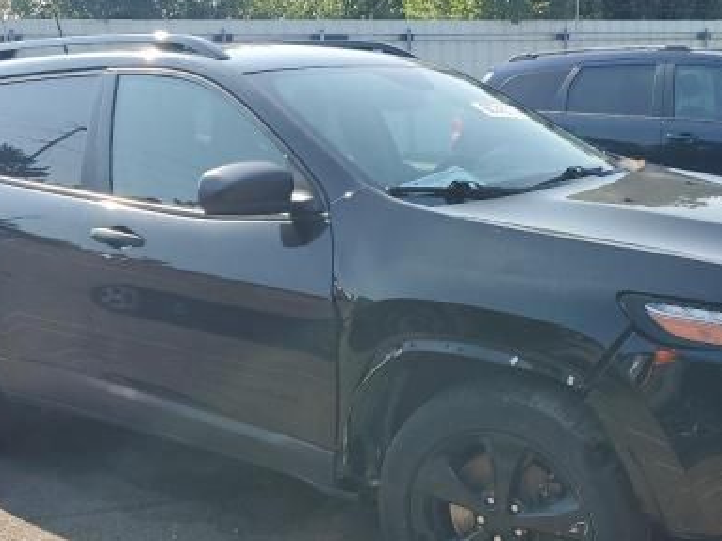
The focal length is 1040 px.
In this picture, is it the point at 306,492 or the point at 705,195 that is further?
the point at 306,492

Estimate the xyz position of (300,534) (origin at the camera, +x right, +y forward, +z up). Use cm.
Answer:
(-23, 392, -100)

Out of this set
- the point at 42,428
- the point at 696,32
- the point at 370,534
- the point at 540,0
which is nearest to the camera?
the point at 370,534

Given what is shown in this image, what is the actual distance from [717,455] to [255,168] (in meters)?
1.61

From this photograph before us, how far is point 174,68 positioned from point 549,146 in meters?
1.47

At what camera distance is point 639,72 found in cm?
855

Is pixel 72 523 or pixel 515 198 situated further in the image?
pixel 72 523

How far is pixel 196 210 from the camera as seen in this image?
367 cm

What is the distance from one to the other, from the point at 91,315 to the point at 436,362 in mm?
1518

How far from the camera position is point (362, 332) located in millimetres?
3188

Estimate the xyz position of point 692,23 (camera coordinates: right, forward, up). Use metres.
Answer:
(6.48, 20.34, 4.81)

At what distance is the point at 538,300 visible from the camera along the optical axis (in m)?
2.87

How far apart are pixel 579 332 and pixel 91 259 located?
77.7 inches

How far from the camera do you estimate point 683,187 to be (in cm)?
377

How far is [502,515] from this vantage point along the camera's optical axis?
300 centimetres

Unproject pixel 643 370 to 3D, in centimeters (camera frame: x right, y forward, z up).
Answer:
(74, 268, -26)

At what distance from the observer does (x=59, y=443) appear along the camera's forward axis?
5062mm

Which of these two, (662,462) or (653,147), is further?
(653,147)

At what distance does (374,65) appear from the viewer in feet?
13.7

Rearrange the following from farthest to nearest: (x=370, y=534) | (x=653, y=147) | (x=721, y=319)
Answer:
(x=653, y=147)
(x=370, y=534)
(x=721, y=319)

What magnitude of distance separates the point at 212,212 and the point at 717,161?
5922mm

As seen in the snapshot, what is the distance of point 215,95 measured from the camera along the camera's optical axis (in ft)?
12.2

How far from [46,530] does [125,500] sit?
1.21 feet
